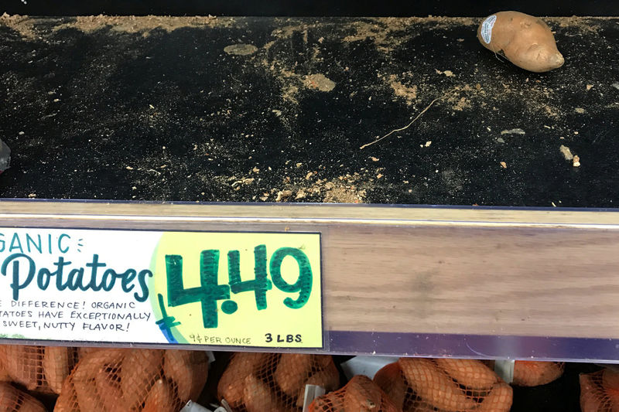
[request] the surface at (62, 39) vs the surface at (489, 115), which is further away
[reply] surface at (62, 39)
[request] For the surface at (155, 51) and the surface at (399, 256), whose distance to the camera is larger?
[reply] surface at (155, 51)
[request] distance from camera to the sweet potato @ (521, 40) (centimeters)? Just the number.
[reply] 99.3
[request] Please determine how far apart the sweet potato @ (521, 40) and the surface at (62, 39) are. I need it in centimeters. Just the number.
[reply] 66.6
